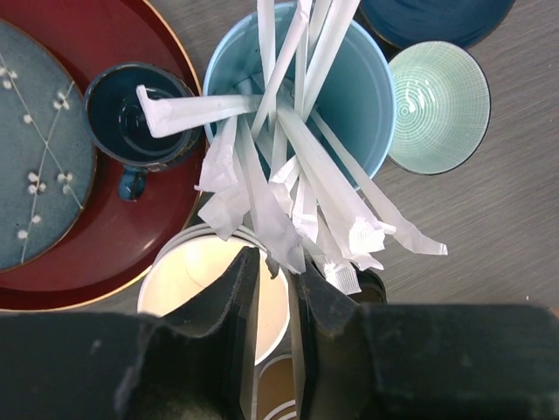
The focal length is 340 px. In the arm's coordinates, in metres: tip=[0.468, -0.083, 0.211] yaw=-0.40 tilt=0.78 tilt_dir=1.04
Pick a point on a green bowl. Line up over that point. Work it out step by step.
Green bowl: pixel (443, 98)
Going straight down, the gripper lands at: (248, 210)
Gap right in the image: about 0.180 m
Gap up in the image: about 0.108 m
Image right, in the arm's axes = (cos(yaw), sin(yaw)) = (cos(-0.40), sin(-0.40)) = (0.921, -0.389)
Image up, in the arm's axes = (-sin(yaw), cos(yaw)) = (0.389, 0.921)
Move = gap right * image right + gap up * image up = 0.180 * (0.921, -0.389) + 0.108 * (0.389, 0.921) = (0.208, 0.029) m
Goal = tip + move = (0.468, -0.083) + (0.208, 0.029) = (0.676, -0.054) m
Length of the move = sqrt(0.208^2 + 0.029^2) = 0.210 m
Lined up before the move (within 0.02 m)? 0.210 >= 0.02, so no
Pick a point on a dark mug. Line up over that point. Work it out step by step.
Dark mug: pixel (115, 117)
Going straight down, the gripper lands at: (248, 210)
Gap right in the image: about -0.113 m
Gap up in the image: about 0.082 m
Image right, in the arm's axes = (cos(yaw), sin(yaw)) = (cos(-0.40), sin(-0.40)) = (0.921, -0.389)
Image up, in the arm's axes = (-sin(yaw), cos(yaw)) = (0.389, 0.921)
Move = gap right * image right + gap up * image up = -0.113 * (0.921, -0.389) + 0.082 * (0.389, 0.921) = (-0.072, 0.119) m
Goal = tip + move = (0.468, -0.083) + (-0.072, 0.119) = (0.396, 0.036) m
Length of the move = sqrt((-0.072)^2 + 0.119^2) = 0.139 m
Lined up before the move (within 0.02 m)? 0.139 >= 0.02, so no
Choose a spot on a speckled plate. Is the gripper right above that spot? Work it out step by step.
Speckled plate: pixel (47, 152)
Going straight down, the gripper lands at: (248, 210)
Gap right in the image: about -0.172 m
Gap up in the image: about 0.053 m
Image right, in the arm's axes = (cos(yaw), sin(yaw)) = (cos(-0.40), sin(-0.40)) = (0.921, -0.389)
Image up, in the arm's axes = (-sin(yaw), cos(yaw)) = (0.389, 0.921)
Move = gap right * image right + gap up * image up = -0.172 * (0.921, -0.389) + 0.053 * (0.389, 0.921) = (-0.138, 0.116) m
Goal = tip + move = (0.468, -0.083) + (-0.138, 0.116) = (0.330, 0.033) m
Length of the move = sqrt((-0.138)^2 + 0.116^2) = 0.180 m
Lined up (within 0.02 m)? 0.180 >= 0.02, so no
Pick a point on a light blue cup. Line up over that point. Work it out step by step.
Light blue cup: pixel (355, 102)
Going straight down, the gripper lands at: (248, 210)
Gap right in the image: about 0.062 m
Gap up in the image: about 0.080 m
Image right, in the arm's axes = (cos(yaw), sin(yaw)) = (cos(-0.40), sin(-0.40)) = (0.921, -0.389)
Image up, in the arm's axes = (-sin(yaw), cos(yaw)) = (0.389, 0.921)
Move = gap right * image right + gap up * image up = 0.062 * (0.921, -0.389) + 0.080 * (0.389, 0.921) = (0.088, 0.050) m
Goal = tip + move = (0.468, -0.083) + (0.088, 0.050) = (0.556, -0.033) m
Length of the move = sqrt(0.088^2 + 0.050^2) = 0.101 m
Lined up before the move (within 0.02 m)? 0.101 >= 0.02, so no
